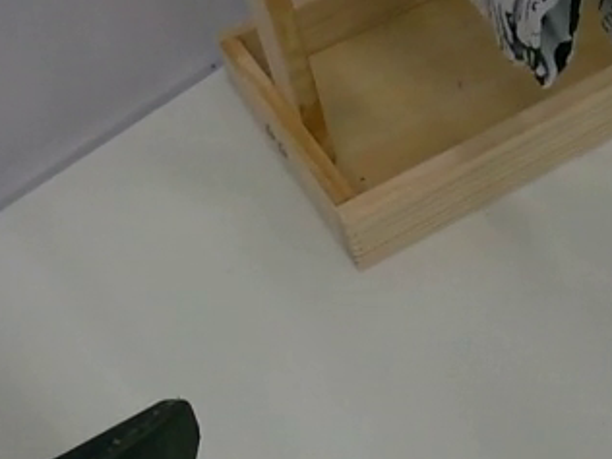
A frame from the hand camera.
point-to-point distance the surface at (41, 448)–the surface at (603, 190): 40.1 cm
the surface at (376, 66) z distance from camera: 62.8 cm
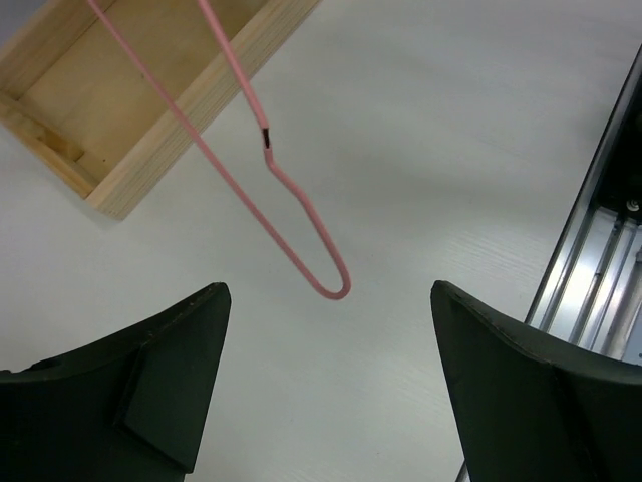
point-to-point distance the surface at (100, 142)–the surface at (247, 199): 19.7 cm
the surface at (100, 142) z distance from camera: 46.6 cm
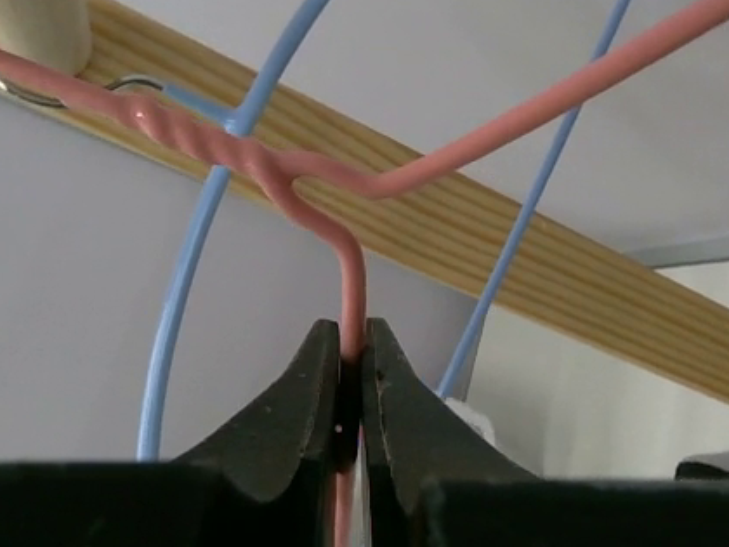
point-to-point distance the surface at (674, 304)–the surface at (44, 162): 72.3 cm
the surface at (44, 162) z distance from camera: 80.1 cm
